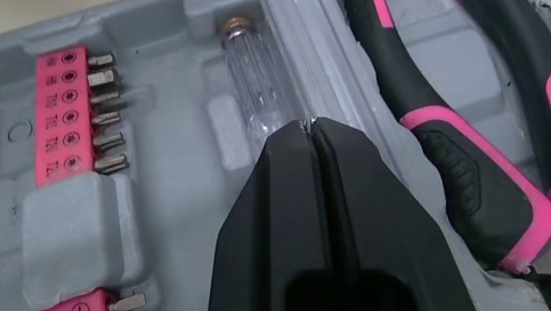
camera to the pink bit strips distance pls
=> 134 mm
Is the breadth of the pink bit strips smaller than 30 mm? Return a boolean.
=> true
